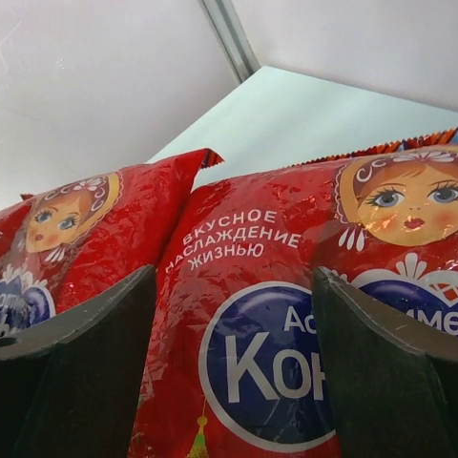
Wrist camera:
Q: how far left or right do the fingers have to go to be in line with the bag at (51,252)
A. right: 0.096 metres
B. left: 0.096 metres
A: B
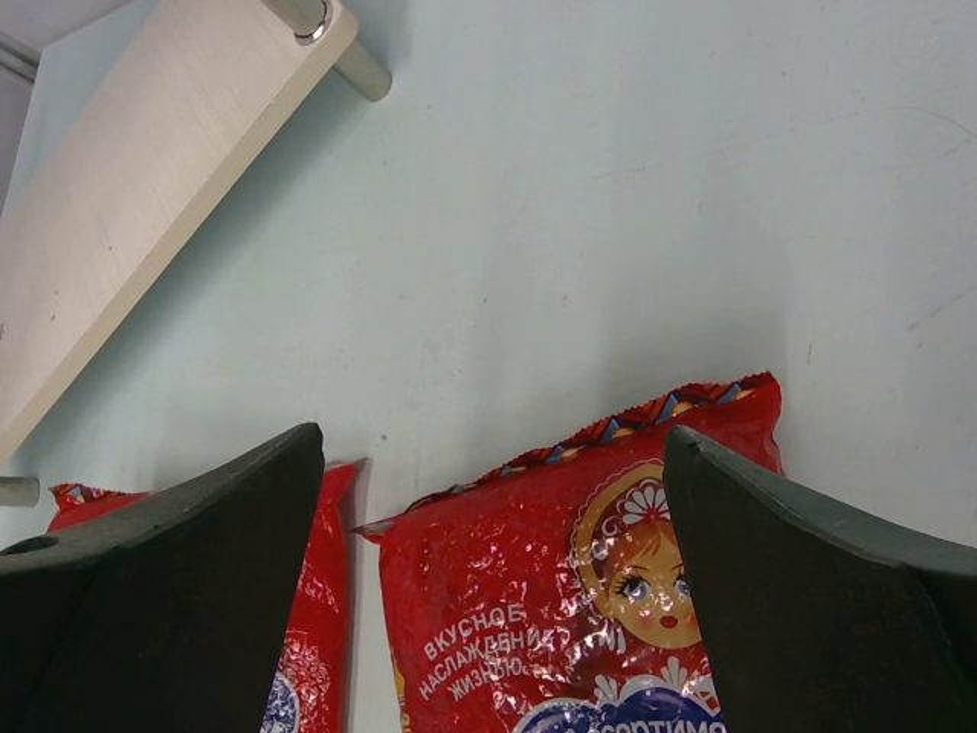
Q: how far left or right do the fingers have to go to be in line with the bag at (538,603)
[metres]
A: right: 0.019 metres
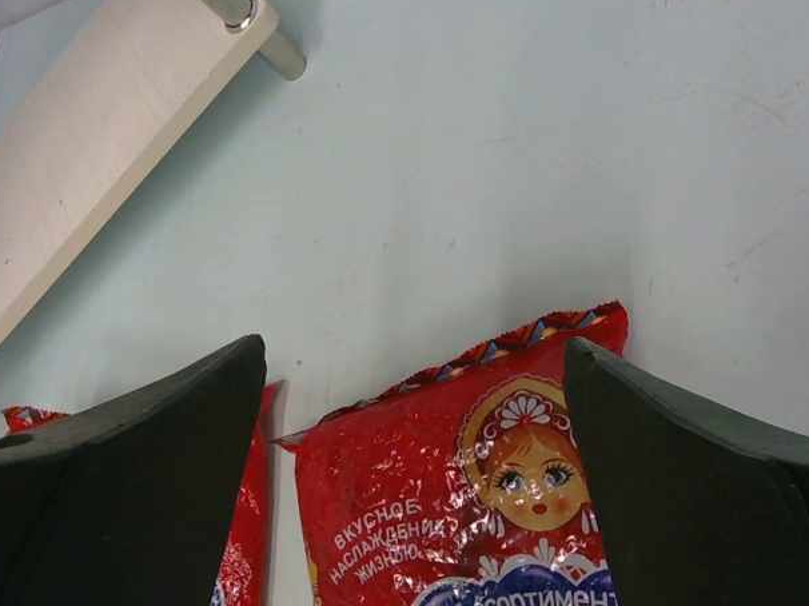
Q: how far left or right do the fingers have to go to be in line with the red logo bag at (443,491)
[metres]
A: right: 0.015 metres
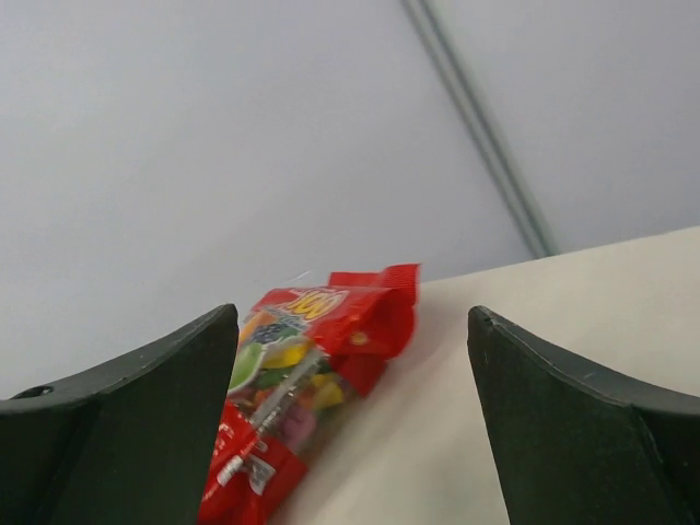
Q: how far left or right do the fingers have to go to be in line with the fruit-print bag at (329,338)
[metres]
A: left: 0.013 metres
